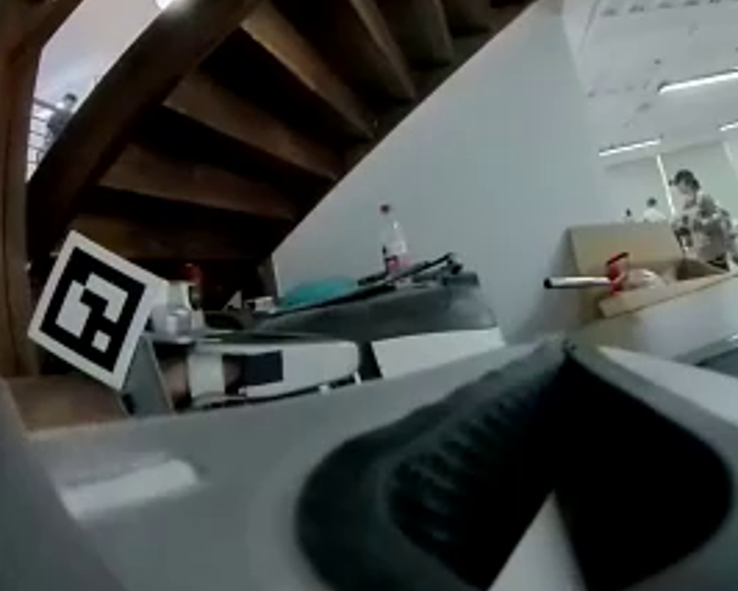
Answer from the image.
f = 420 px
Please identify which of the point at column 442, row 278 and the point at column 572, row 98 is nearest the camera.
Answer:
point at column 442, row 278
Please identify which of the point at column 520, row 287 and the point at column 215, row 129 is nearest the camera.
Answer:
point at column 215, row 129
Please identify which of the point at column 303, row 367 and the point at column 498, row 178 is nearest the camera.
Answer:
point at column 303, row 367
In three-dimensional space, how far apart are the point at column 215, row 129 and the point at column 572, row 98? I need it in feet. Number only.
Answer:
5.7
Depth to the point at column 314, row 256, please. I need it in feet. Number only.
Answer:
7.6
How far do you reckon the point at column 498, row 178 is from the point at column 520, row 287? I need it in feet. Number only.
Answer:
1.9
